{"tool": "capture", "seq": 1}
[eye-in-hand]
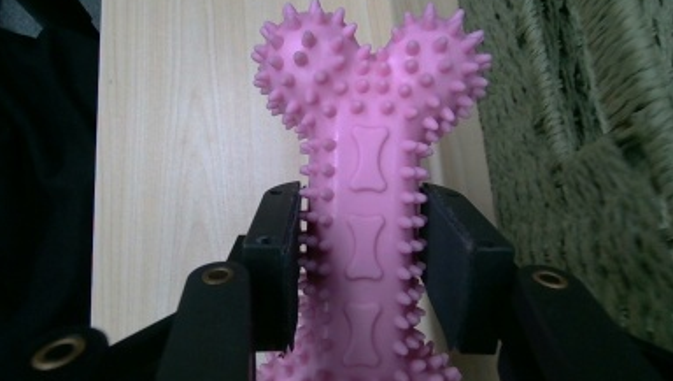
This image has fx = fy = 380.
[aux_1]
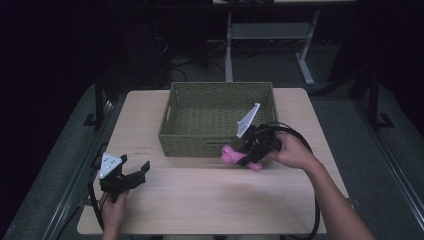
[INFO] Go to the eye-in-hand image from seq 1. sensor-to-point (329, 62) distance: 0.083 m
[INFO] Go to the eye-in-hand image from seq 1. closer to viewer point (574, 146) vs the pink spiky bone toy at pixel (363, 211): The pink spiky bone toy at pixel (363, 211)
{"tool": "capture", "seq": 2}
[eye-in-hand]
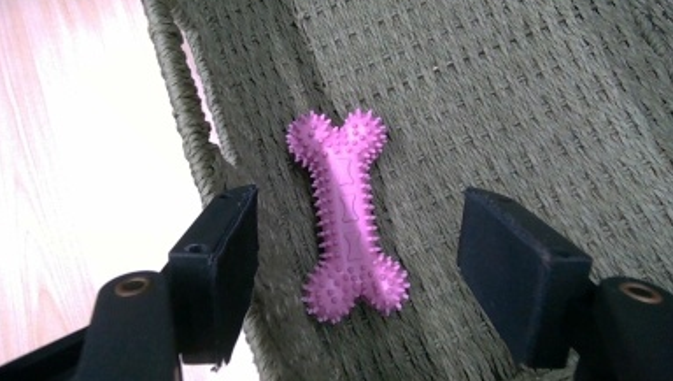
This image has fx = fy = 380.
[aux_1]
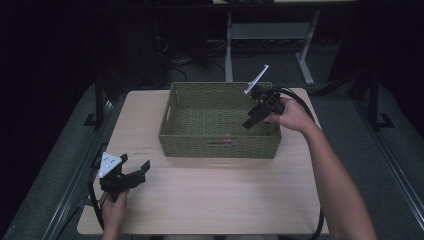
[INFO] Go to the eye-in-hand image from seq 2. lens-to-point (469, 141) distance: 0.240 m
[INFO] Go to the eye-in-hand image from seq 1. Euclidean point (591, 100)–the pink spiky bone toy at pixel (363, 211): 0.093 m
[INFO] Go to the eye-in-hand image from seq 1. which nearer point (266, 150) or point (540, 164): Point (540, 164)
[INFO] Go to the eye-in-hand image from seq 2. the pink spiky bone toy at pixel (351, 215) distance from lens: 0.207 m
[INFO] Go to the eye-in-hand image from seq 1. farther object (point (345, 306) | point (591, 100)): Point (591, 100)
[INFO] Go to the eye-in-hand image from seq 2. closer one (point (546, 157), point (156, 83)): Point (546, 157)
